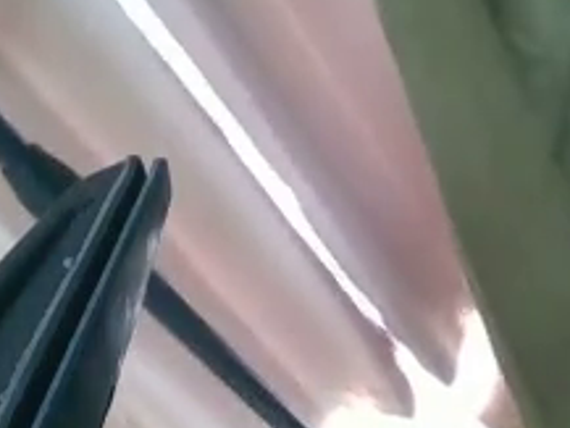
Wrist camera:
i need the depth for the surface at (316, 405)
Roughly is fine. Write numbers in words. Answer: one hundred twenty centimetres
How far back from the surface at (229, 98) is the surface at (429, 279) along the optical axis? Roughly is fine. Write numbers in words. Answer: twenty-seven centimetres
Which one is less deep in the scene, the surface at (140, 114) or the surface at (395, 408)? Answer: the surface at (140, 114)
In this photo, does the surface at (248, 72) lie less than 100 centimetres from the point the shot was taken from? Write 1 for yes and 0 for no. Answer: 1
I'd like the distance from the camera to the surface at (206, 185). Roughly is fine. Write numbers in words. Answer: eighty-nine centimetres
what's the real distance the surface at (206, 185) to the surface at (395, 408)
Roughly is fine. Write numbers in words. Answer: forty-seven centimetres
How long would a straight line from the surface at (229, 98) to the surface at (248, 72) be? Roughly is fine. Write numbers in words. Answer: three centimetres
